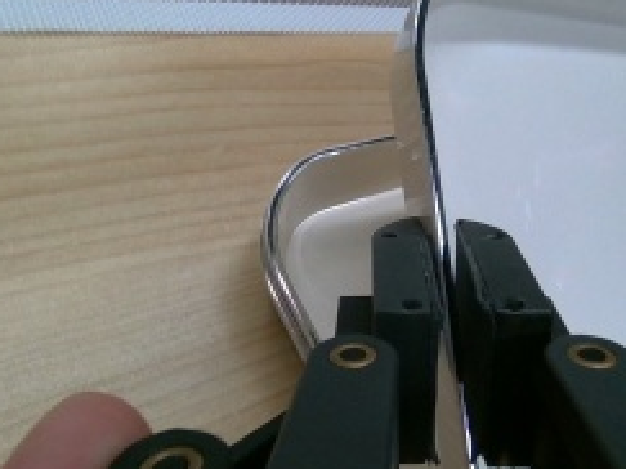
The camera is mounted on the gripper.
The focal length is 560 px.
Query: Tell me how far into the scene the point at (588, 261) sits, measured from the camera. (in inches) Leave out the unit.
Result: 6.0
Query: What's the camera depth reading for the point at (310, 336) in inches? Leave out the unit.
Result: 5.5
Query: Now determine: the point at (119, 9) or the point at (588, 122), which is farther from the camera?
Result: point at (119, 9)
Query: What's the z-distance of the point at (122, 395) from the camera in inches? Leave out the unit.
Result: 5.0
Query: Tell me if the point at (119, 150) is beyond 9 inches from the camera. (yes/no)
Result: No.
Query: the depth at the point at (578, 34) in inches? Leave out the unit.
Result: 6.3
